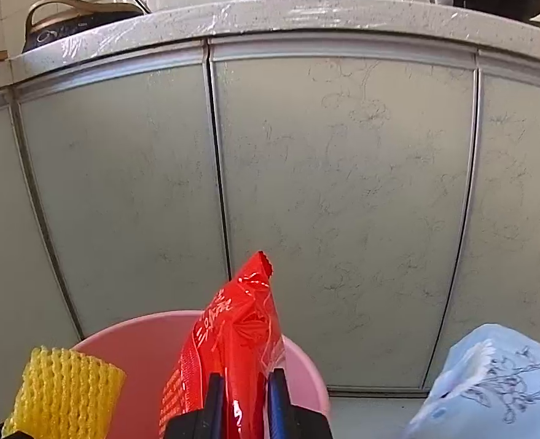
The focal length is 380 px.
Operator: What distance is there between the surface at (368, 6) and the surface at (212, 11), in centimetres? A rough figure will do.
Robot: About 21 cm.
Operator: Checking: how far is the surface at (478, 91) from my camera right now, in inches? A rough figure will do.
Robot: About 19 in.
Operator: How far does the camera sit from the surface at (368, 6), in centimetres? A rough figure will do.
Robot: It's about 45 cm away.
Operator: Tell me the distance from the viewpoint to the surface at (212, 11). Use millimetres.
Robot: Maybe 478 mm.
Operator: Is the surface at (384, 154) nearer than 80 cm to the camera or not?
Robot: Yes
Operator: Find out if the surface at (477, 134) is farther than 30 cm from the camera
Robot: Yes
